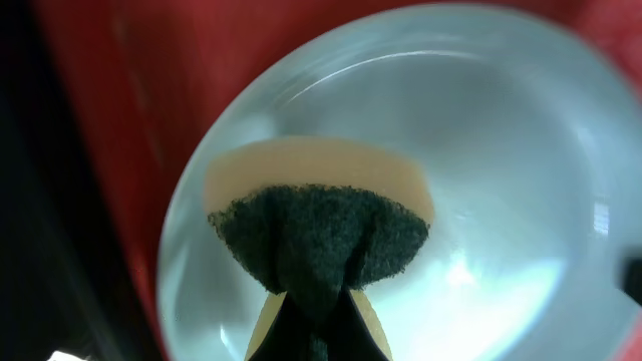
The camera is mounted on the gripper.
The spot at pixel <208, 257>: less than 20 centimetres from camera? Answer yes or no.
Yes.
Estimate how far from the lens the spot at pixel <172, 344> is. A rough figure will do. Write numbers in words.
Twelve centimetres.
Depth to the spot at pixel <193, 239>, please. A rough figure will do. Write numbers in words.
Twelve centimetres.
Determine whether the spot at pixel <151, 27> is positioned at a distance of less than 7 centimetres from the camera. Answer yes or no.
No.
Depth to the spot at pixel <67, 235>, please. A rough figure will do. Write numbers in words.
Eleven centimetres.
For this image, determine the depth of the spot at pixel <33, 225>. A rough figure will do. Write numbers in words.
Eleven centimetres.
